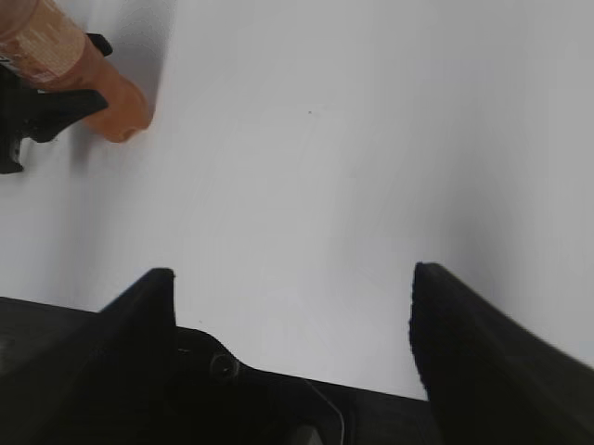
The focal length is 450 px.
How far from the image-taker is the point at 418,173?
420 mm

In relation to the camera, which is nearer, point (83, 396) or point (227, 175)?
point (83, 396)

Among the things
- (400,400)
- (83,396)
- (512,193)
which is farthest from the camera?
(400,400)

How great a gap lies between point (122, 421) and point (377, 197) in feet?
1.159

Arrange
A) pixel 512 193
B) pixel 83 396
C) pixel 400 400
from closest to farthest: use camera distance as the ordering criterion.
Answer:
1. pixel 83 396
2. pixel 512 193
3. pixel 400 400

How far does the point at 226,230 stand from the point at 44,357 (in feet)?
1.173

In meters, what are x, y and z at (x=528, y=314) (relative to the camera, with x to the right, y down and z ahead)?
(0.191, 0.092, 0.384)

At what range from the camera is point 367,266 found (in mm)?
410

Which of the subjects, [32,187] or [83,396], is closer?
[83,396]

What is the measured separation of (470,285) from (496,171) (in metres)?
0.105

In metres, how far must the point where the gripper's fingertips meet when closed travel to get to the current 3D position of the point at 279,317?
0.303

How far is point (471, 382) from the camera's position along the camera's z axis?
0.086 m

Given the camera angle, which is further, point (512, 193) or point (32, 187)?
point (32, 187)

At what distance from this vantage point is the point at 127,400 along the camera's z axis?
91 millimetres

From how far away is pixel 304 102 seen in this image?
0.450 meters

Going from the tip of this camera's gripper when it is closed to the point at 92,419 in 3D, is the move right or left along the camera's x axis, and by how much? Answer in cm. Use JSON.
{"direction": "left", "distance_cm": 3.3}

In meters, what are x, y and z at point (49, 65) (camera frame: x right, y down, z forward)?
(-0.184, -0.103, 0.338)

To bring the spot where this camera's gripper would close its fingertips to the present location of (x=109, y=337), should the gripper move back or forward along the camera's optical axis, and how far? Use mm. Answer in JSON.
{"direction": "back", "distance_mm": 36}

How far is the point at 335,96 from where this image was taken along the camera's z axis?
44.7cm

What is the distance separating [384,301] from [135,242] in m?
0.245

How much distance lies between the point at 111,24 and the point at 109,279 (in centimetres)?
27.6

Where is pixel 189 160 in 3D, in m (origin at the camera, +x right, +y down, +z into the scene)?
(-0.109, -0.045, 0.456)

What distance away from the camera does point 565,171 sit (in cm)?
40.1

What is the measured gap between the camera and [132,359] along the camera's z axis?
3.66 inches

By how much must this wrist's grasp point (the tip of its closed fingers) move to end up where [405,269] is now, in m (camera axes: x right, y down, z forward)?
(0.095, 0.032, 0.284)

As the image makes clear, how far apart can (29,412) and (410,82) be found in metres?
0.428

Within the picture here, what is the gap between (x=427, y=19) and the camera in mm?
450
